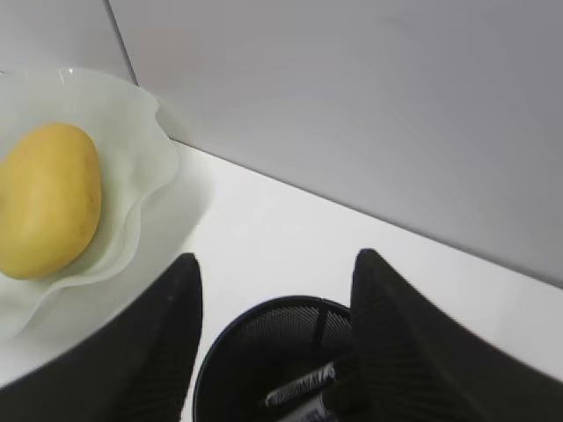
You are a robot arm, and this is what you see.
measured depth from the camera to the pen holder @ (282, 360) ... 18.0 cm
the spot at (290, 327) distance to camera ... 18.4 cm
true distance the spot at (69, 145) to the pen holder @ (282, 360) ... 20.5 cm
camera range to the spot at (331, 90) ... 23.9 cm
